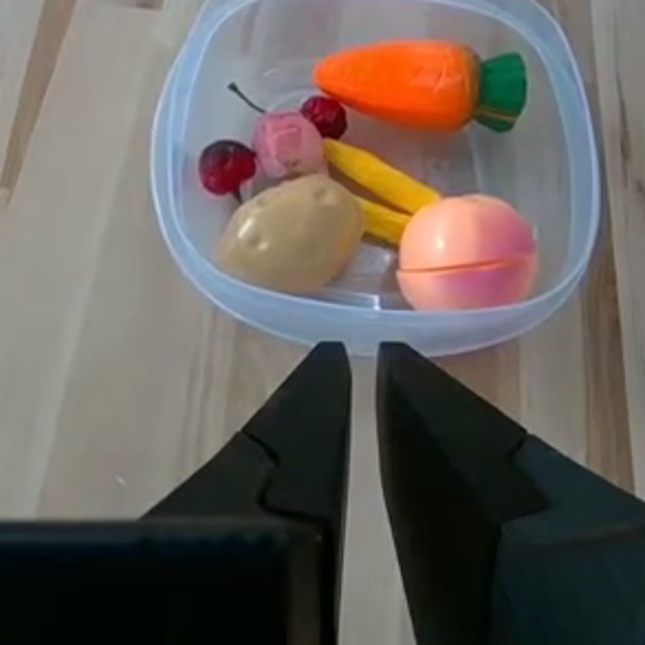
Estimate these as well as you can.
Q: To reach the tan potato, which vertical direction in the picture must the carrot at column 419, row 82 travel?
(A) down (B) up
A: A
Q: With the gripper fingers opening to 74 mm, is the carrot narrow enough to fit between them?
(A) No (B) Yes
A: B
Q: Is the tan potato thinner than 120 mm in width?
(A) No (B) Yes
A: B
Q: which direction does the tan potato need to be dragged to reach the carrot, right or left?
(A) left (B) right
A: B
